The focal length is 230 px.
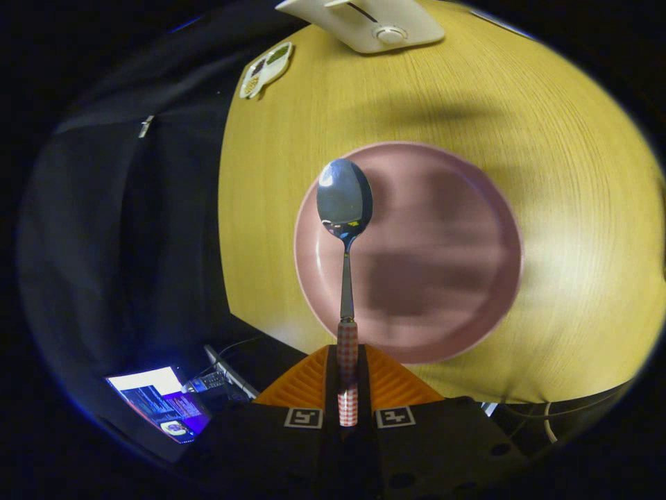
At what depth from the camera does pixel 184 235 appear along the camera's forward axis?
747 mm

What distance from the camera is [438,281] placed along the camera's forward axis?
17.5 cm

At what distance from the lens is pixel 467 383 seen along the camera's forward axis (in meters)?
0.162

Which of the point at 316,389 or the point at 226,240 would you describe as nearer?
the point at 316,389

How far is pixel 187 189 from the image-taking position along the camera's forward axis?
722 mm

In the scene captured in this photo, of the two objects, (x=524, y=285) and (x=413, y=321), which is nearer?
(x=524, y=285)

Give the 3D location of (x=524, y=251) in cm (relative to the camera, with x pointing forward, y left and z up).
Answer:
(12.7, -14.4, 0.1)

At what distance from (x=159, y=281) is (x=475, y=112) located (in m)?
1.010

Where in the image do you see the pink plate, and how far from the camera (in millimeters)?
[448, 291], 170 millimeters

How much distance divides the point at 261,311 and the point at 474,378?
36.9cm

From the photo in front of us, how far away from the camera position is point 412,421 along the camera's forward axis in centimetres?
5.1

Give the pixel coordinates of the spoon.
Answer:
(345,229)

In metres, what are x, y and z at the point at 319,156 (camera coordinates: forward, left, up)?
(0.257, 0.018, 0.131)

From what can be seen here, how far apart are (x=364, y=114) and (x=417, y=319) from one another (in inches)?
9.84

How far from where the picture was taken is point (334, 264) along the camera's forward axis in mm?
244

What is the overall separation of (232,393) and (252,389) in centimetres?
17.7

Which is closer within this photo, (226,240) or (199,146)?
(226,240)

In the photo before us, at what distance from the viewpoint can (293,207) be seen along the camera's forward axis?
0.299 m

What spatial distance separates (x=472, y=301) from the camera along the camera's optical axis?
0.156 metres
